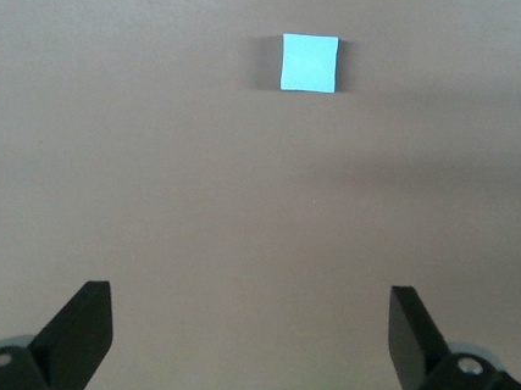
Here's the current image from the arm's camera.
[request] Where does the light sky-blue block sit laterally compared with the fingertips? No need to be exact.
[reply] right by 0.04 metres
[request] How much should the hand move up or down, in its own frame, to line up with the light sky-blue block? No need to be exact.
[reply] up by 0.12 metres
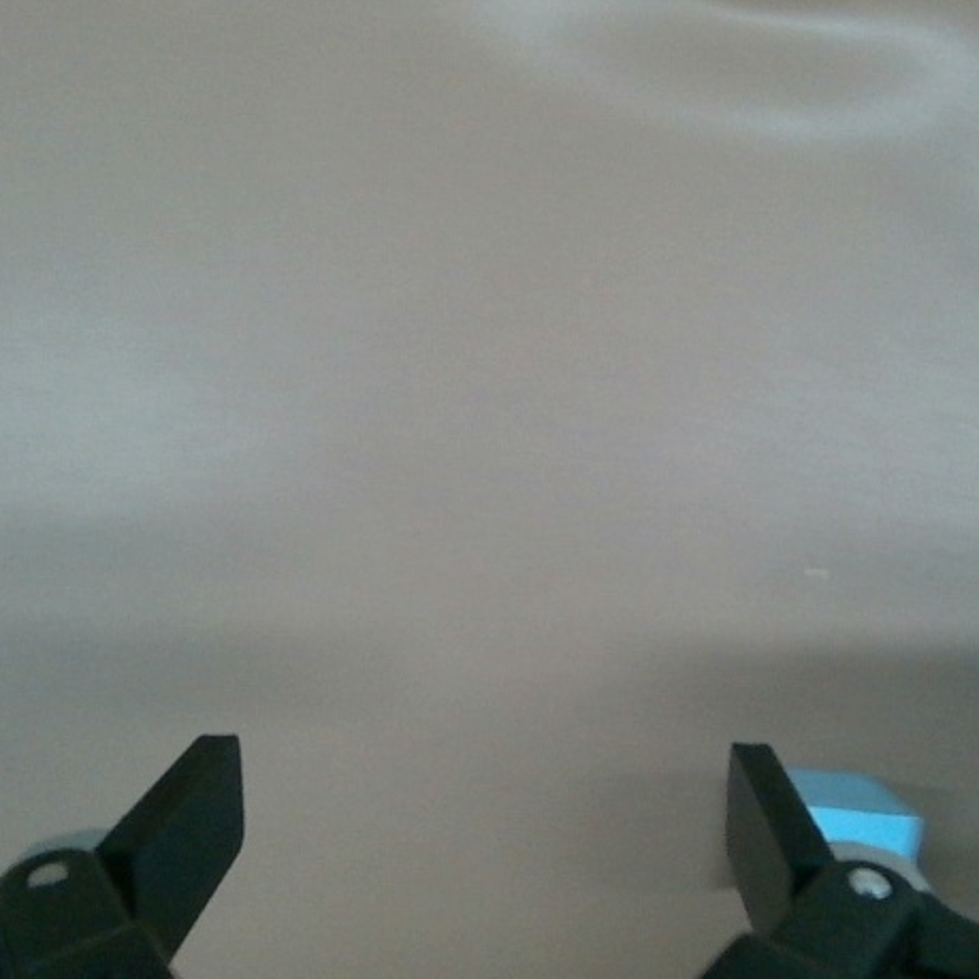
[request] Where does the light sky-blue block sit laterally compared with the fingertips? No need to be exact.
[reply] right by 0.17 metres
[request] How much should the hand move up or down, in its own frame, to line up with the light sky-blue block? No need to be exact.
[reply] down by 0.12 metres
